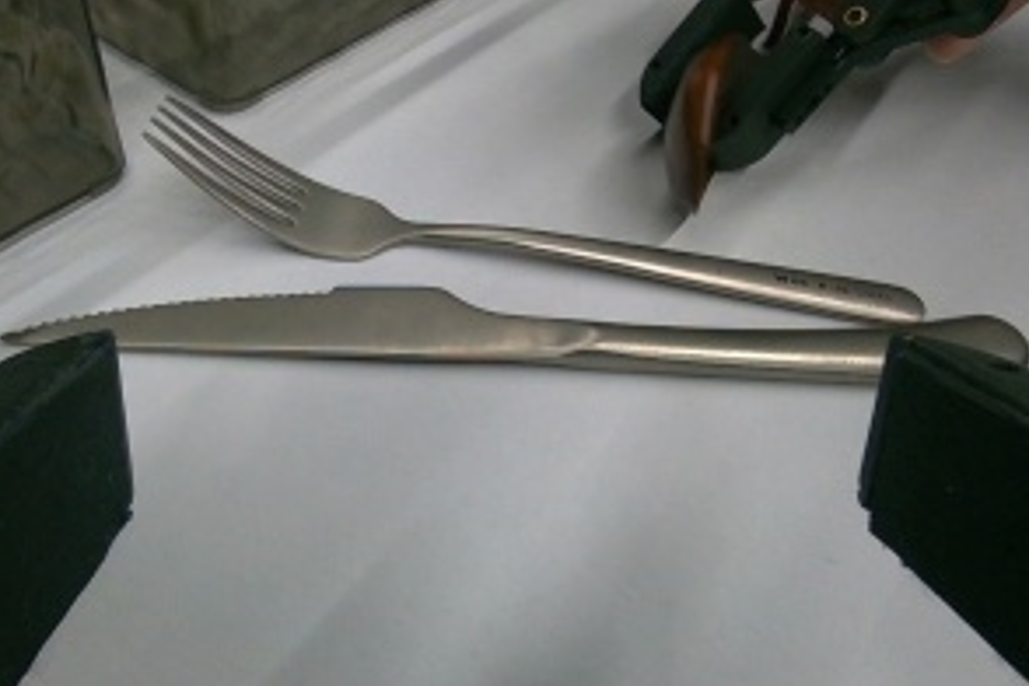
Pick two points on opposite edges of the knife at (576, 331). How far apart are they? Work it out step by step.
Physical size ~ 21.5 cm
Opposite edges: (104, 312), (1027, 351)
Size in the image = sqrt((1027 - 104)**2 + (351 - 312)**2) = 924 px
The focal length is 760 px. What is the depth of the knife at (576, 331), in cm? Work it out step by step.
Distance = focal length * physical size / size in the image = 760 * 21.5 / 924 = 17.7 cm
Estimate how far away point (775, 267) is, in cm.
19.4
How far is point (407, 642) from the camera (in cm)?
13.0
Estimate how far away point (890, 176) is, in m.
0.23
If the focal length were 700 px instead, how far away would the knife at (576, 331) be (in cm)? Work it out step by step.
Distance = focal length * physical size / size in the image = 700 * 21.5 / 924 = 16.3 cm
